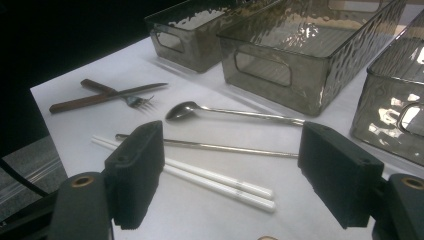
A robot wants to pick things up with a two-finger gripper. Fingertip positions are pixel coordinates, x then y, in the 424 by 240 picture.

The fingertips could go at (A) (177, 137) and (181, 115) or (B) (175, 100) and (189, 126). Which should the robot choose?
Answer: B

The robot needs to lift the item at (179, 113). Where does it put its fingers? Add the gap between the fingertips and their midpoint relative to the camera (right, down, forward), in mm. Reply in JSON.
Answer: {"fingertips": [[185, 97], [187, 127]], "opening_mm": 65, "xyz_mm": [-35, -12, 300]}

